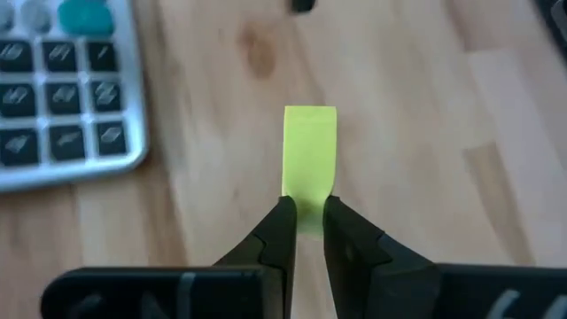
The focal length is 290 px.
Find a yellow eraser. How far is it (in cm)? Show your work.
Location: (309, 155)
Edge pixels: (306, 222), (311, 106)
Size in pixels = sqrt((311 - 306)^2 + (222 - 106)^2) = 116 px
Real size: about 4.2 cm
Distance = focal length * real size / size in pixels = 290 * 4.2 / 116 = 10.5 cm
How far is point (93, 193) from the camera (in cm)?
13.9
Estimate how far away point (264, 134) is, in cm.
16.5
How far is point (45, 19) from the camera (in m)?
0.139
